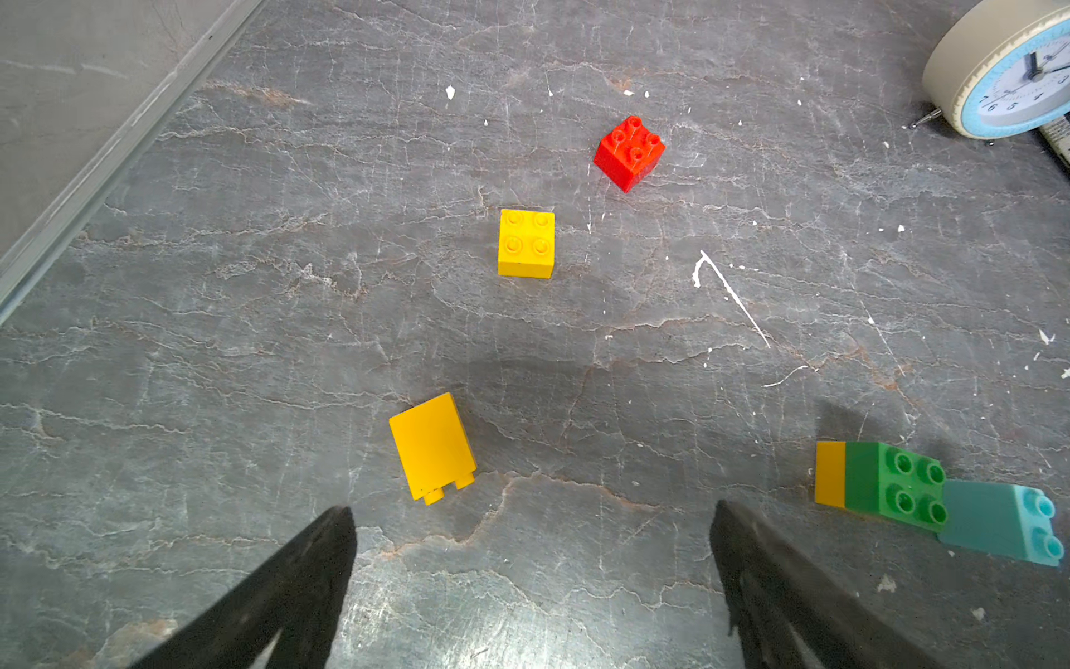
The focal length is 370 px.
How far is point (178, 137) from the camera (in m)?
0.233
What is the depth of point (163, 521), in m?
0.176
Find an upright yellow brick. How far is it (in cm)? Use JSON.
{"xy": [525, 243], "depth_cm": 21.3}
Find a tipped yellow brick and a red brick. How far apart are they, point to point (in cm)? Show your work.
Tipped yellow brick: pixel (430, 450), depth ~ 18.1 cm
Red brick: pixel (631, 151), depth ~ 23.5 cm
Gap across the image ~ 19.3 cm
Depth gap = 23.5 - 18.1 = 5.4 cm
Straight-line distance = sqrt(gap across the image**2 + depth gap**2) = sqrt(19.3**2 + 5.4**2) = 20.0 cm
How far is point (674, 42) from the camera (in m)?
0.296
